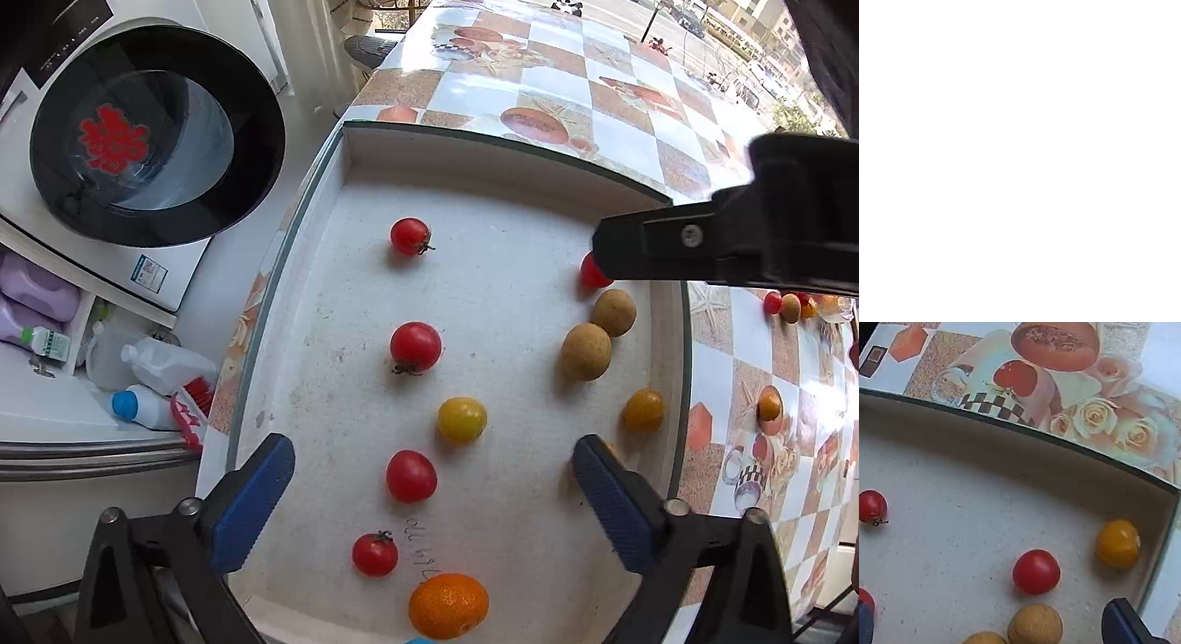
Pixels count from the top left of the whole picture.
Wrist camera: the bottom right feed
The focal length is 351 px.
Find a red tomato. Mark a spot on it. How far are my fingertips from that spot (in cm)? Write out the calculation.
Where the fingertips would meet: at (989, 609), depth ~ 12.9 cm
Red tomato: at (1036, 571), depth ~ 15.8 cm
Ahead = object depth - fingertip depth = 15.8 - 12.9 = 2.9 cm
Right of the fingertips ~ 2.2 cm
Down from the fingertips ~ -1.0 cm
Distance = sqrt(ahead**2 + right**2 + down**2) = sqrt(2.9**2 + 2.2**2 + (-1.0)**2) = 3.8 cm
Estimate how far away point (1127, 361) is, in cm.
16.8
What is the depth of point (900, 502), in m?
0.204
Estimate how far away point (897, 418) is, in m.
0.209
